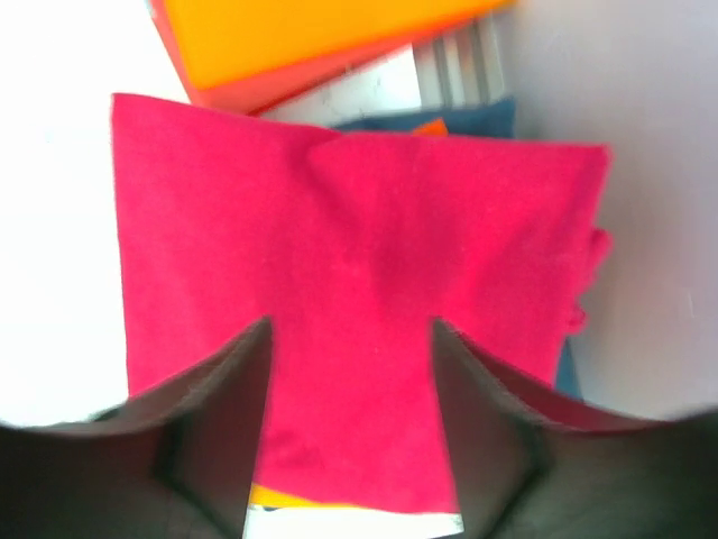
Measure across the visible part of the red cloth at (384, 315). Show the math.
Physical size ≈ 24.6 cm
Edge pixels: (123, 287), (565, 336)
Size in the image = √((565 - 123)² + (336 - 287)²) = 445 px
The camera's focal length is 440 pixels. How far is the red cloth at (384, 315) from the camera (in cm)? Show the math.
Distance = focal length · physical size / size in the image = 440 · 24.6 / 445 = 24.3 cm
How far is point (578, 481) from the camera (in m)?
0.053
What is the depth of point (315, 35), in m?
0.299
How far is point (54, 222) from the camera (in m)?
0.326
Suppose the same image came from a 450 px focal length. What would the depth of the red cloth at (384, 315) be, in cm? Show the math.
Distance = focal length · physical size / size in the image = 450 · 24.6 / 445 = 24.9 cm
